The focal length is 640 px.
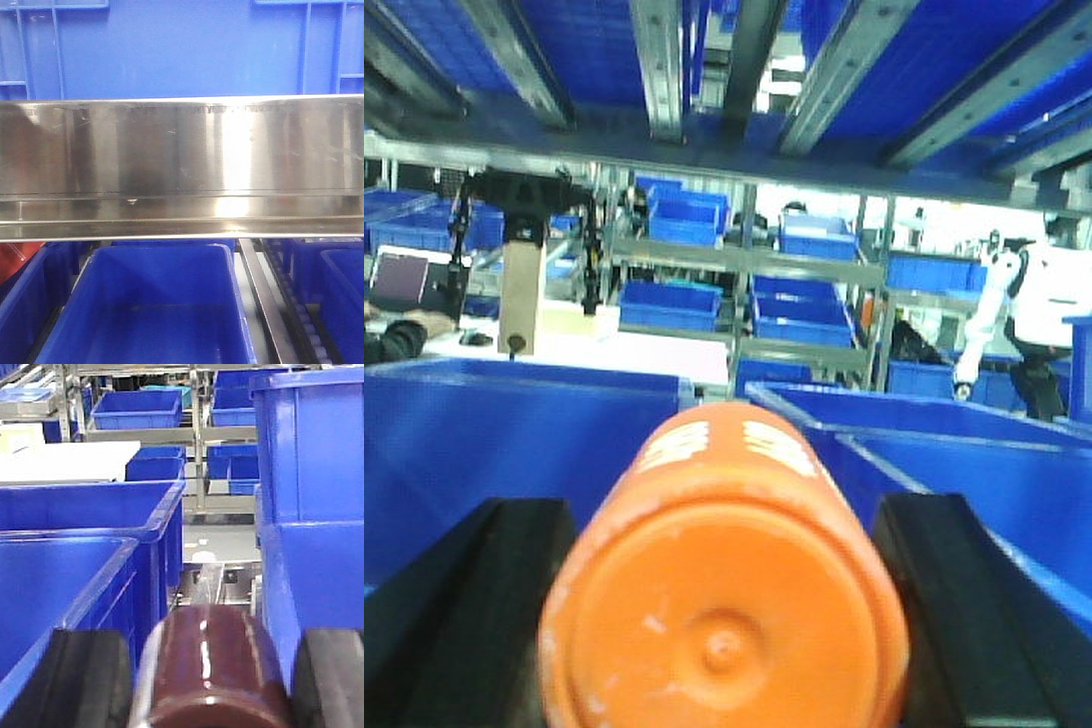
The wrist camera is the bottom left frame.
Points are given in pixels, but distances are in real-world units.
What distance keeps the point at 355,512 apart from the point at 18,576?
336 millimetres

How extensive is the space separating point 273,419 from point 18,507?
24.47 inches

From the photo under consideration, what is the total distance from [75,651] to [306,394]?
20.43 inches

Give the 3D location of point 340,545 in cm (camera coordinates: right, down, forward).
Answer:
(14.6, 0.0, 58.4)

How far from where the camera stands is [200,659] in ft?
0.355

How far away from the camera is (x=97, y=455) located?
1.970 meters

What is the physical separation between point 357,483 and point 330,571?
8.9 cm

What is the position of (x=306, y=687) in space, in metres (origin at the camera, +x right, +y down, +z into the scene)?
(0.019, 0.022, 0.101)

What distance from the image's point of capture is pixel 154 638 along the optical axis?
0.132m

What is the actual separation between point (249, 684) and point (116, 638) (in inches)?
1.01

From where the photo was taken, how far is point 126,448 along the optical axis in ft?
6.747

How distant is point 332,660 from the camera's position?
103 millimetres

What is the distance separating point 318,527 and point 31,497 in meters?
0.636

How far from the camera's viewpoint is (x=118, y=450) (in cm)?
200.1

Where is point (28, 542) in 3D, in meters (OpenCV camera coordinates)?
(-0.150, -0.003, 0.634)

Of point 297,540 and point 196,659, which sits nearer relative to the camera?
point 196,659

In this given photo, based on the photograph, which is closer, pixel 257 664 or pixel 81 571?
pixel 257 664

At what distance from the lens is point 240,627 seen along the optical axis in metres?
0.124

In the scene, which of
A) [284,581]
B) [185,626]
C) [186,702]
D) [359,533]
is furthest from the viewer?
[359,533]

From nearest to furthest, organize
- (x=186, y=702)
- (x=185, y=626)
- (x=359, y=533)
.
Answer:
(x=186, y=702)
(x=185, y=626)
(x=359, y=533)

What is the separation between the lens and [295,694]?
0.107 m

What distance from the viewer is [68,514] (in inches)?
42.78

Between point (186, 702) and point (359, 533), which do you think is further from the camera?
point (359, 533)
